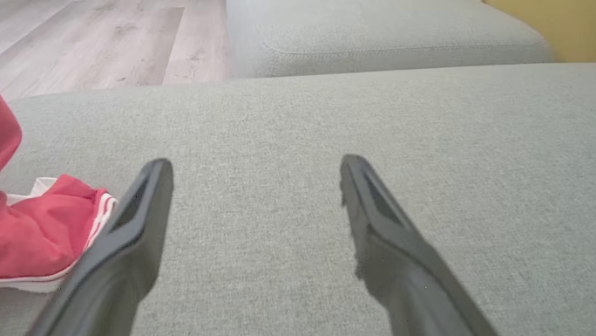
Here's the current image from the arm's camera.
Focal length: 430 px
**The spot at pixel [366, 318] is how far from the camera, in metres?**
0.236m.

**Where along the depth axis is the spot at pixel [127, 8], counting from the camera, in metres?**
2.321m.

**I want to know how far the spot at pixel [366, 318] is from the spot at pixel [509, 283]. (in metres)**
0.087m.

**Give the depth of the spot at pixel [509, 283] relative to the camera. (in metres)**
0.258m.

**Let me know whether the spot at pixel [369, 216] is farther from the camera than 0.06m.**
Yes.

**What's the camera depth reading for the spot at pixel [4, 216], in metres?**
0.210m.

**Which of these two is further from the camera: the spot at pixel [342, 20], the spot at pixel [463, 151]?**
The spot at pixel [342, 20].

